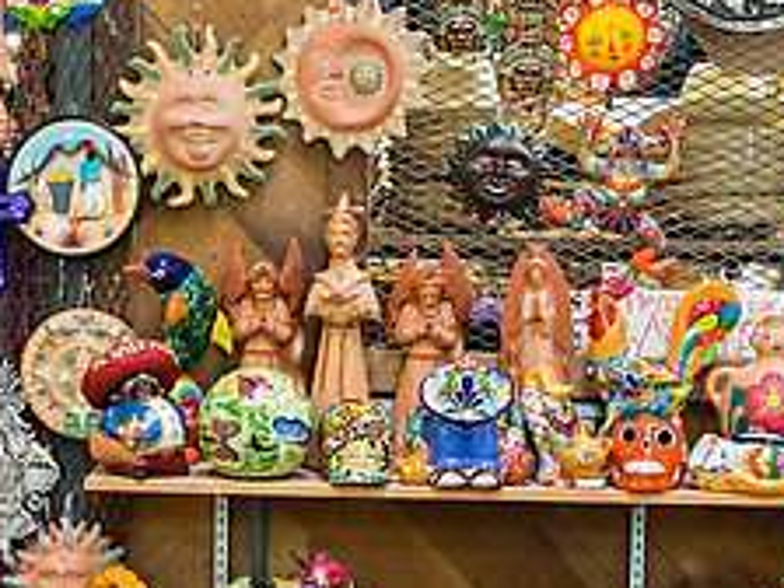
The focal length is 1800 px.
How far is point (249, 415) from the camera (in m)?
3.191
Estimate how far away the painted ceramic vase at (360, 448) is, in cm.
318.6
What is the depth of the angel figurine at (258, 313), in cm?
330.7
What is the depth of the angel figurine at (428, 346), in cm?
327.7
